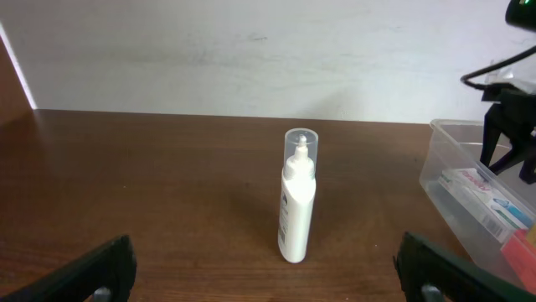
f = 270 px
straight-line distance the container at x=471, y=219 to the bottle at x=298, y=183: 21.3 centimeters
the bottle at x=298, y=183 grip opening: 3.0 centimeters
